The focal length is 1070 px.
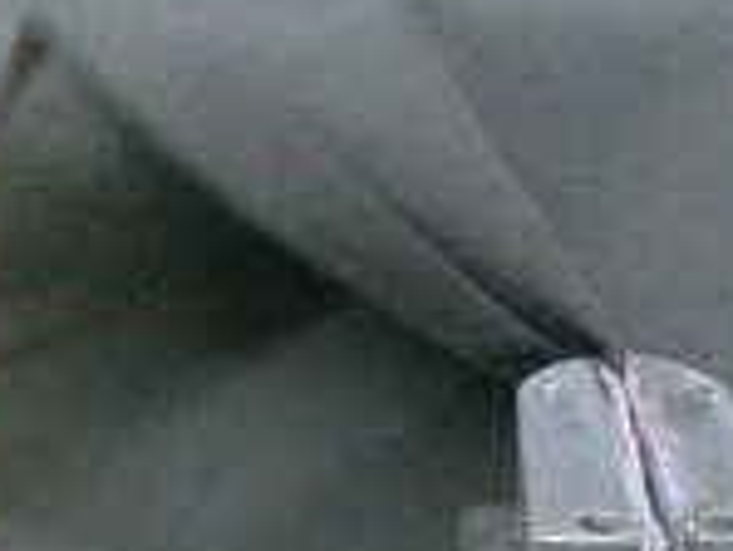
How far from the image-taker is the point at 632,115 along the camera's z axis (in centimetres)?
16.1

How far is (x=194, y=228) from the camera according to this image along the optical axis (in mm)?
145

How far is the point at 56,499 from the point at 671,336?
81mm

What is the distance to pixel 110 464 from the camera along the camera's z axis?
5.43 inches

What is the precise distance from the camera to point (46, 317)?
151 millimetres

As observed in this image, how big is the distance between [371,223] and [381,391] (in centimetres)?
2.1

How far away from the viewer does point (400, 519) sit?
12.0 centimetres

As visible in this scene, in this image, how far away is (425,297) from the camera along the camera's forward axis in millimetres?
129

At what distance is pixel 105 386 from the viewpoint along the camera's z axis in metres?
0.146

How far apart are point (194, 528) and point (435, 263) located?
4.3 centimetres

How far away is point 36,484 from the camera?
0.139 meters

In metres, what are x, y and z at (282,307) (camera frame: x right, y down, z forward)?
(-0.011, 0.005, 0.145)

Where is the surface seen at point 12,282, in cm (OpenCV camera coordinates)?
(-4.8, 0.1, 15.2)

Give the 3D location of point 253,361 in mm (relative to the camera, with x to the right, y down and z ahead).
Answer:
(-14, 12, 143)

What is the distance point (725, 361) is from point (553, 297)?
0.029 metres

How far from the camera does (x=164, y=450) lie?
137 millimetres
